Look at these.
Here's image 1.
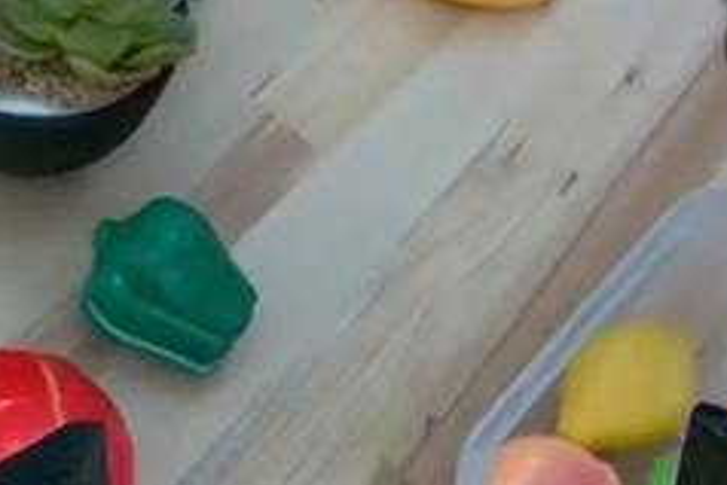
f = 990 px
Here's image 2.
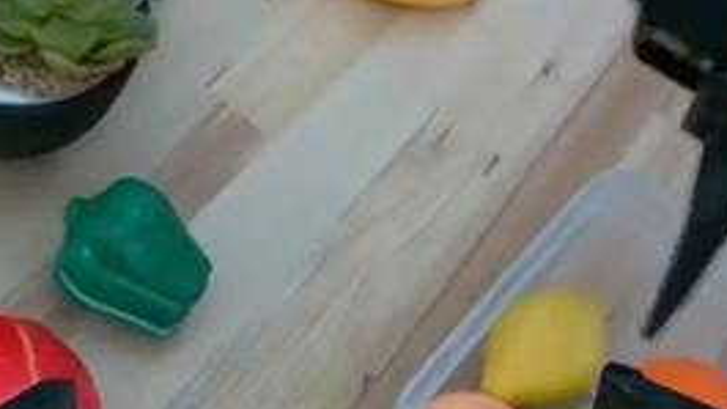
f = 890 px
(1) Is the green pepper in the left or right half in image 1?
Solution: left
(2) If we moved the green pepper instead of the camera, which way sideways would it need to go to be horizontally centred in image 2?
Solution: right
